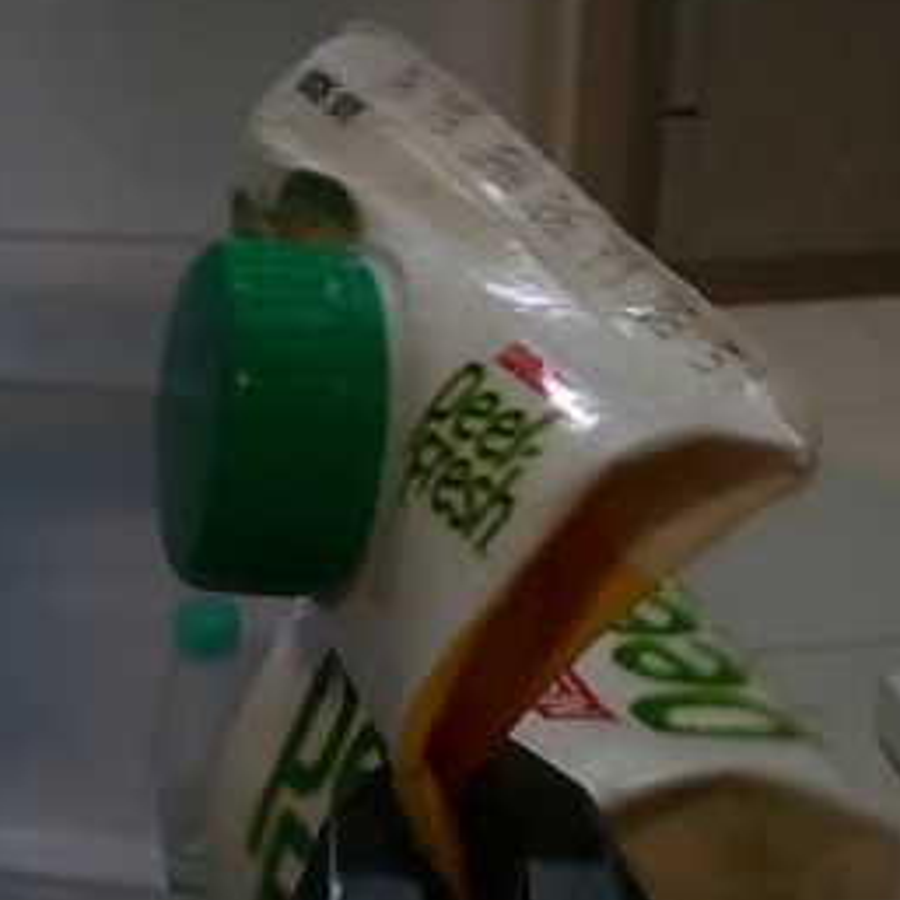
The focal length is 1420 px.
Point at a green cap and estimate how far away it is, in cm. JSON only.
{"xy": [274, 351], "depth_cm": 10.2}
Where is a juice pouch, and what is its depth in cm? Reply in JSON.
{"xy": [453, 414], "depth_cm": 9.7}
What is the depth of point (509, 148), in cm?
11.7
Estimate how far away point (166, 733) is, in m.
0.631
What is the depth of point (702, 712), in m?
0.118
